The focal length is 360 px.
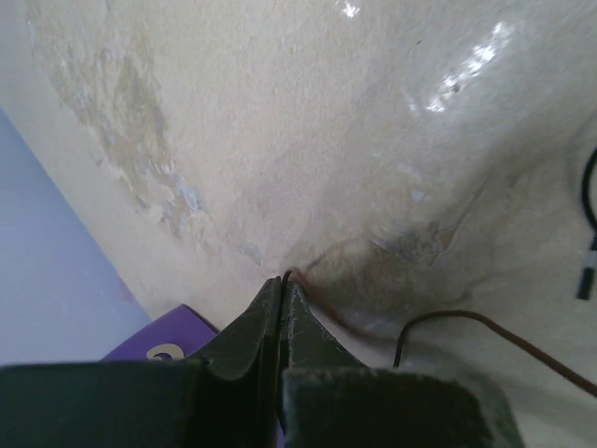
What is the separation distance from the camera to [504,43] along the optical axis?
7.4cm

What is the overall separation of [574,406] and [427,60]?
0.320 feet

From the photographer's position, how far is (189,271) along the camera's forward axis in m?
0.207

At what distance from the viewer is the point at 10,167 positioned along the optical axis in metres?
0.353

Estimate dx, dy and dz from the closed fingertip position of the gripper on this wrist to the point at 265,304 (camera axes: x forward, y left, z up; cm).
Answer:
(-3.6, 0.4, 0.0)

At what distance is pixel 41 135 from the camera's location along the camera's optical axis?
276 mm

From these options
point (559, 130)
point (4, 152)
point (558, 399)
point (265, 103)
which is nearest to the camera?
point (559, 130)

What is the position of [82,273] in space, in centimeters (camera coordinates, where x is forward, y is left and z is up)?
(33.8, 20.8, -4.4)

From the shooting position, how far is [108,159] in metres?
0.216

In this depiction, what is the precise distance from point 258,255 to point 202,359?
8.8 centimetres

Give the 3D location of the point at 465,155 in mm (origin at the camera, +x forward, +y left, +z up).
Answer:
(88, -39, 17)

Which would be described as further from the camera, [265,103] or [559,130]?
[265,103]

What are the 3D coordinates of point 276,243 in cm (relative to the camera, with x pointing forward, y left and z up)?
(14.8, 1.1, -0.7)

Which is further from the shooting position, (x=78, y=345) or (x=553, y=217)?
(x=78, y=345)

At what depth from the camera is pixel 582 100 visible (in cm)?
7.0

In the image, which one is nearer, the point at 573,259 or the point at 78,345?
the point at 573,259

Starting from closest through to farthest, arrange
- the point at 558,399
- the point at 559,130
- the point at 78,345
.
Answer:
the point at 559,130, the point at 558,399, the point at 78,345

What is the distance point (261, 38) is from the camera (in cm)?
11.2

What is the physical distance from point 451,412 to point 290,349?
0.053m

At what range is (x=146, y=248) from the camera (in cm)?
23.3

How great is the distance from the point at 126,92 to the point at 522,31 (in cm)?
16.7

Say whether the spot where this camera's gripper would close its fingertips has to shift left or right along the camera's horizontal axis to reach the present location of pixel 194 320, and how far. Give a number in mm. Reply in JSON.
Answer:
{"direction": "left", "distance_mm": 57}

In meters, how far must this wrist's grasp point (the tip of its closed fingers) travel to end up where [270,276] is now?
0.014

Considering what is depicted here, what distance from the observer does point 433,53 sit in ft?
0.274

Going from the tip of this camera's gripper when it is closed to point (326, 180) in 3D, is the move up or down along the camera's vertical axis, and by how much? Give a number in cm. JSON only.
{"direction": "up", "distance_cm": 3.9}

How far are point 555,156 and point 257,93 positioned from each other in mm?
88

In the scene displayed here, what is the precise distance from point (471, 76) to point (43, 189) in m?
0.405
